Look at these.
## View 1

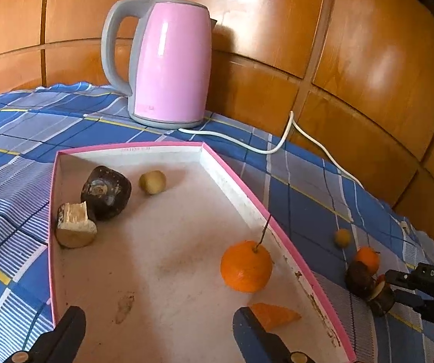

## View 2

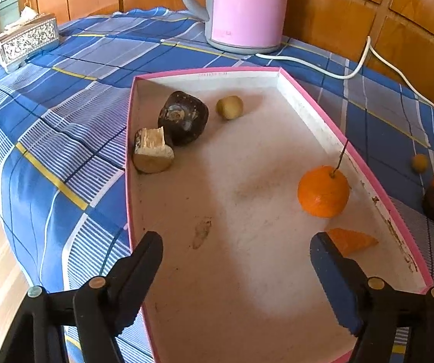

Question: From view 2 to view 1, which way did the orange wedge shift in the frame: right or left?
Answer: left

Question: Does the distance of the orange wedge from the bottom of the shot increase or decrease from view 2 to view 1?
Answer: decrease

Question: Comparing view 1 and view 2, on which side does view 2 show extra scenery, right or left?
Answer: left

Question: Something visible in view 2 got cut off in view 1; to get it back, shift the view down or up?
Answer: down

